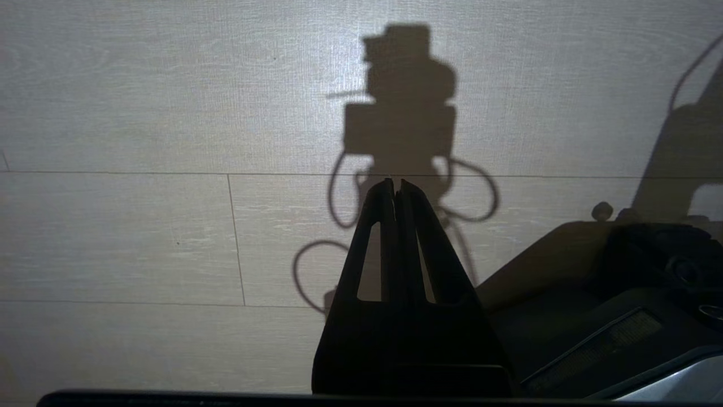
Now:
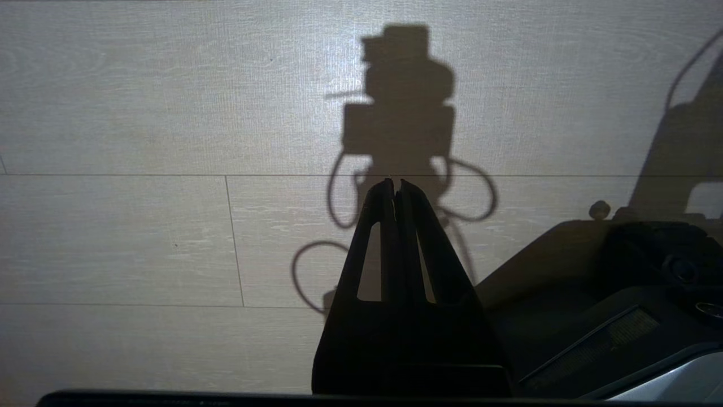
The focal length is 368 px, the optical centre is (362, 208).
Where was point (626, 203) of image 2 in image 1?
[628, 205]
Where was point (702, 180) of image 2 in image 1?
[706, 181]
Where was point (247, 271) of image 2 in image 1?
[248, 269]
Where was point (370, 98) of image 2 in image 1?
[372, 97]
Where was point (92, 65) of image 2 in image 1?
[95, 62]
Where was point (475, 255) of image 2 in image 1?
[476, 256]
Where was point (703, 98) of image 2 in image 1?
[707, 100]
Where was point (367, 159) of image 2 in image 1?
[368, 159]
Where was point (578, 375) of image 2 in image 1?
[580, 377]
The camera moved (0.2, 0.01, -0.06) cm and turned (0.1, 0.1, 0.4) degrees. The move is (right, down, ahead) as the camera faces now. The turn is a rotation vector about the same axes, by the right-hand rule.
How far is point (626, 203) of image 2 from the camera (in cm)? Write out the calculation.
Match in image 1: (628, 205)
Lens distortion: small
Corrected for the turn = (628, 205) rotated by (-0.1, -0.1, -0.4) degrees = (627, 204)
Disparity in x = 627 − 626 = 1 px, too small to triangulate
Depth ≈ 46.1 cm
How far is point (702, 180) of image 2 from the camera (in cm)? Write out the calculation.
Match in image 1: (706, 181)
Lens distortion: small
Corrected for the turn = (706, 181) rotated by (-0.1, -0.1, -0.4) degrees = (705, 179)
Disparity in x = 705 − 702 = 3 px, too small to triangulate
Depth ≈ 44.8 cm
